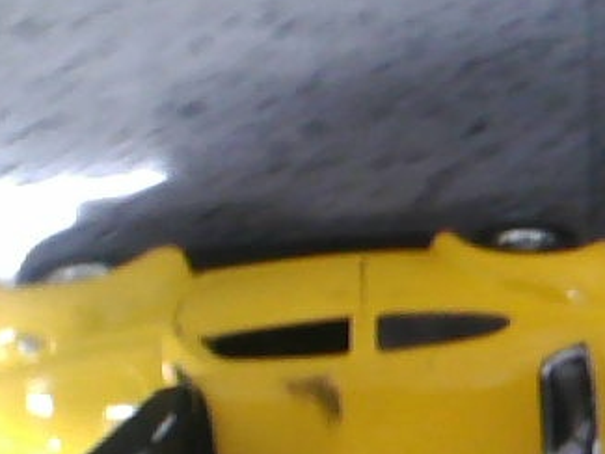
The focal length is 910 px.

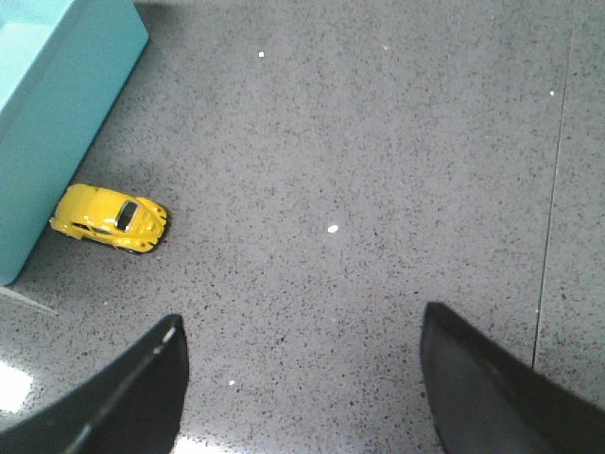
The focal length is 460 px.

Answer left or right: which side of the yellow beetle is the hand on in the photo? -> Right.
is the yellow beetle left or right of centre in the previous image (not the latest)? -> Right.
